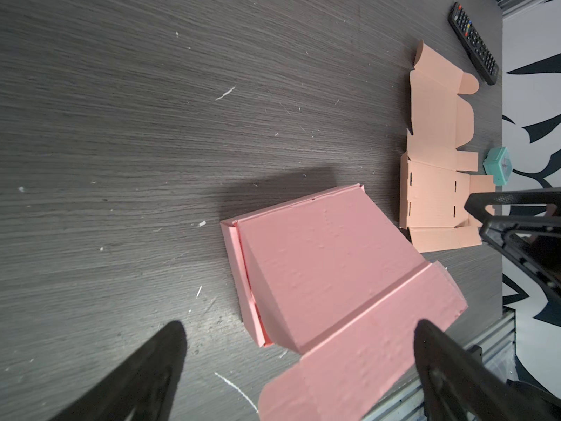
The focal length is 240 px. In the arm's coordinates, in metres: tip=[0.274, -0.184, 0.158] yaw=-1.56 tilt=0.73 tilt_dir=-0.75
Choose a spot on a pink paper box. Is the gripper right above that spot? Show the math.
Pink paper box: at (338, 287)
Where the gripper would land: (211, 265)
Offset right in the picture ≈ 0.069 m
Offset up in the picture ≈ -0.005 m
Picture right, in the arm's axes = (cos(yaw), sin(yaw)) = (cos(-1.56), sin(-1.56)) = (0.011, -1.000)
Picture up, in the arm's axes = (-sin(yaw), cos(yaw)) = (1.000, 0.011)
Move = offset right · picture right + offset up · picture up = 0.069 · (0.011, -1.000) + (-0.005) · (1.000, 0.011) = (-0.004, -0.069) m
New position = tip + move = (0.274, -0.184) + (-0.004, -0.069) = (0.270, -0.253) m
Length of the move = √((-0.004)² + (-0.069)²) = 0.069 m
Lined up (within 0.02 m)? 0.069 ≥ 0.02, so no
